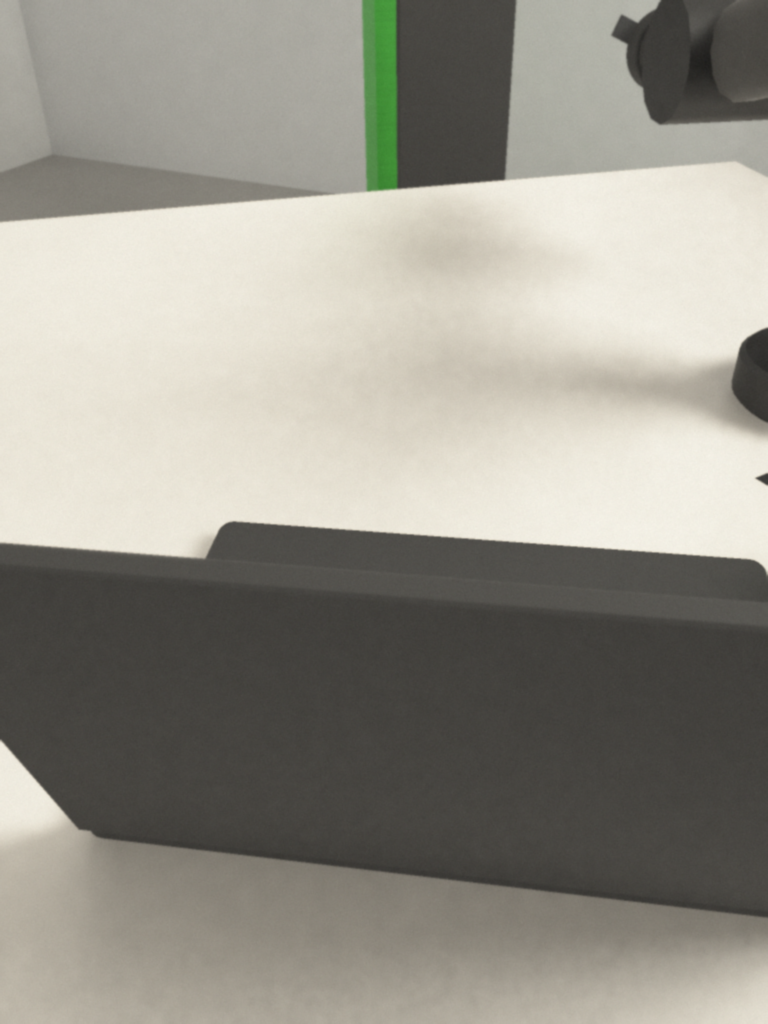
(1) Say whether the laptop at (405, 707) sits closer to the lens than pixel (42, 113) does. (Y/N)
Solution: Y.
(2) Find the distance between pixel (424, 74) and the camera. Measure in cm. No need to be exact. Answer in a sentence.
Solution: It's roughly 178 centimeters from the lens.
(3) Estimate the camera's range to pixel (250, 631). Measure in cm. No need to be exact. Tell me briefly.
Solution: Depth: 23 centimeters.
(4) The laptop at (405, 707) is how far from pixel (737, 128) in cm? No need to be exact. Answer in a sentence.
Solution: My estimate is 307 centimeters.
(5) Please determine how far apart pixel (197, 126) and pixel (42, 113) are. Measure in cm. No need to be exact. Tell me briefly.
Solution: Looks like 84 centimeters.
(6) How distant is pixel (703, 907) from pixel (424, 74) in cm? No need to be exact. Tell me briefly.
Solution: About 176 centimeters, straight-line.
(7) Could you tell me how far apart pixel (250, 631) and pixel (432, 831) really are in cm? No need to be exact. Answer in a sentence.
Solution: They're about 13 centimeters apart.
